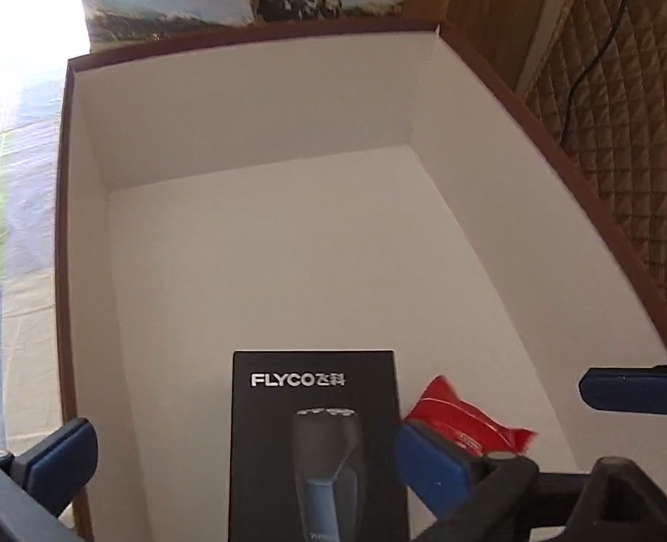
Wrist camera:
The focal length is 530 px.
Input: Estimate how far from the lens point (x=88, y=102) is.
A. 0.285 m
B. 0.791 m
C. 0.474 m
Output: A.
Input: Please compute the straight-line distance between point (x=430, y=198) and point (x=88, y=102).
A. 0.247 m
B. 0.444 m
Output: A.
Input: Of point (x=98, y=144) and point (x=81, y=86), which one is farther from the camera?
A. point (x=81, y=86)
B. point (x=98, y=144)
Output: B.
